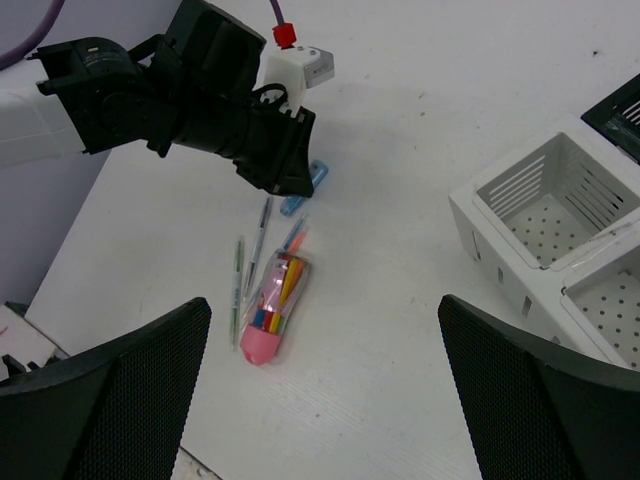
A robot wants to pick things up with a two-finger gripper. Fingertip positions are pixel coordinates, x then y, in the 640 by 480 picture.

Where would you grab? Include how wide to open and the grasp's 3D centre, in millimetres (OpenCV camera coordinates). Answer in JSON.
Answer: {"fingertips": [[255, 296], [306, 317]], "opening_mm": 77, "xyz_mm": [-57, 72, 468]}

